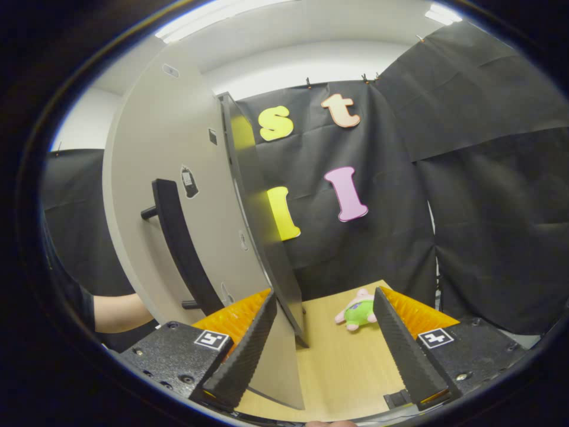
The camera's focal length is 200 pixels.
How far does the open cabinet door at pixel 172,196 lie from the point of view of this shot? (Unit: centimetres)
12.2
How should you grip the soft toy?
Gently, around its body.
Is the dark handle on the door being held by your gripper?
No, my gripper isn't holding the handle.
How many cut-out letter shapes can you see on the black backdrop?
There are four letter shapes on the backdrop.
